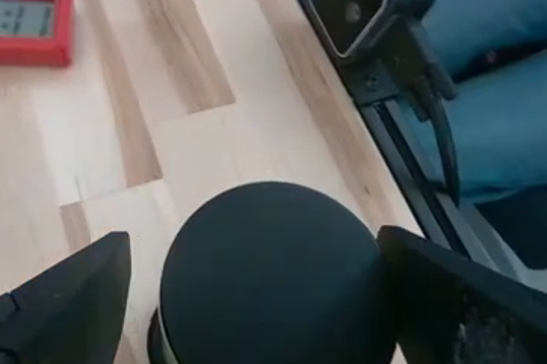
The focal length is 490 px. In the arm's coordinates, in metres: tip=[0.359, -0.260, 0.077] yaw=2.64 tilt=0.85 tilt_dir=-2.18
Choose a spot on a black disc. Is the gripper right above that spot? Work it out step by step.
Black disc: pixel (275, 283)
Spot straight below the gripper: (260, 248)
Offset right in the image ~ 0.000 m
Offset up in the image ~ -0.010 m
Image right, in the arm's axes = (cos(yaw), sin(yaw)) = (cos(2.64), sin(2.64)) = (-0.877, 0.481)
Image up, in the arm's axes = (-sin(yaw), cos(yaw)) = (-0.481, -0.877)
Move = offset right * image right + offset up * image up = 0.000 * (-0.877, 0.481) + (-0.010) * (-0.481, -0.877) = (0.005, 0.009) m
Target = tip + move = (0.359, -0.260) + (0.005, 0.009) = (0.364, -0.251) m
Length of the move = sqrt(0.005**2 + 0.009**2) = 0.010 m
Lined up (within 0.02 m)? 0.010 < 0.02, so yes
